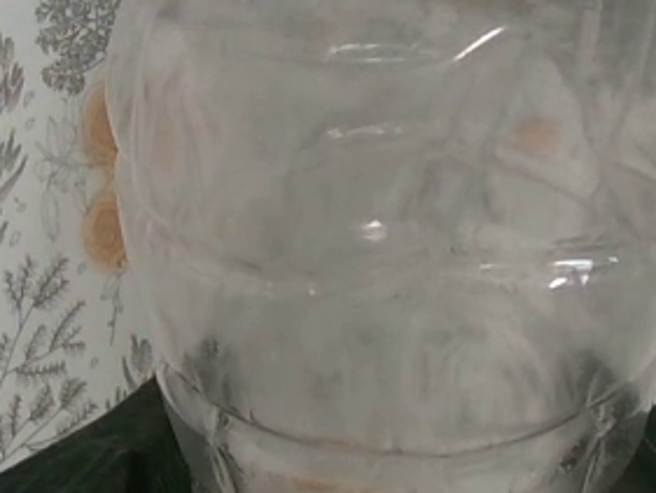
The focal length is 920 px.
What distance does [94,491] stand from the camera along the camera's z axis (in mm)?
90

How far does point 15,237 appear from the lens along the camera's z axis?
1.274 feet

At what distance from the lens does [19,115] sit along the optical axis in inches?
15.31

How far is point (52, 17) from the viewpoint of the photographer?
1.257ft

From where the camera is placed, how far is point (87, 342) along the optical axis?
0.371 meters

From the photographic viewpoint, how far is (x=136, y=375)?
0.360 m

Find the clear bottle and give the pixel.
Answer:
[398,276]

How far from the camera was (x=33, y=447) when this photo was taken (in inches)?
14.98

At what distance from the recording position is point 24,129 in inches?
15.26

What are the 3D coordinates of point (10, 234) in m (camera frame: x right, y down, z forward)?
(-0.131, -0.005, 0.389)

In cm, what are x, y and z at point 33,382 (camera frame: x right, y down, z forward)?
(-12.0, 5.6, 38.2)
